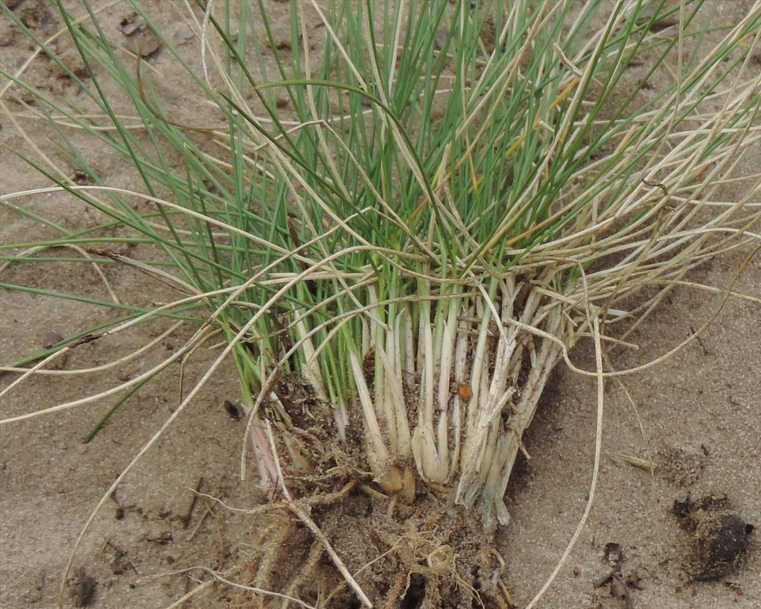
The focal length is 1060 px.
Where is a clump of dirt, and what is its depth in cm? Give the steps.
Location: (711, 536)
Edges: (701, 498), (723, 576)
Span in the image = √((723 − 701)² + (576 − 498)²) = 81 px
True span ≈ 1.6 cm
Distance from the camera = focal length × true span ÷ span in the image = 1060 × 1.6 ÷ 81 = 20.9 cm
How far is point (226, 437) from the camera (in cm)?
23.1
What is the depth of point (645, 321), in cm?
22.9
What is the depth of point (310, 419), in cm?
20.7
